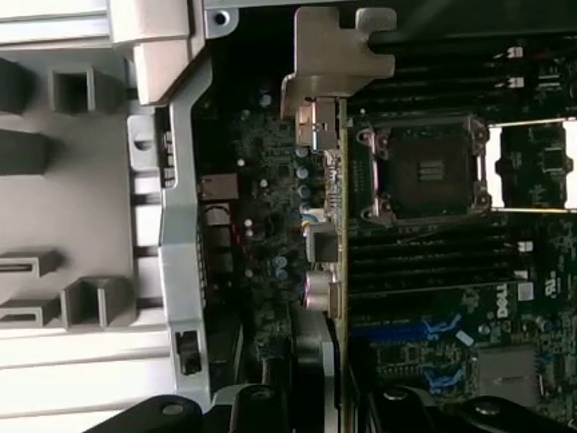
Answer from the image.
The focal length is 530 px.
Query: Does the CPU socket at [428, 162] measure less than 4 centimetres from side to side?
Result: no
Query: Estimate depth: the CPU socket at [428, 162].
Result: 37.8 centimetres
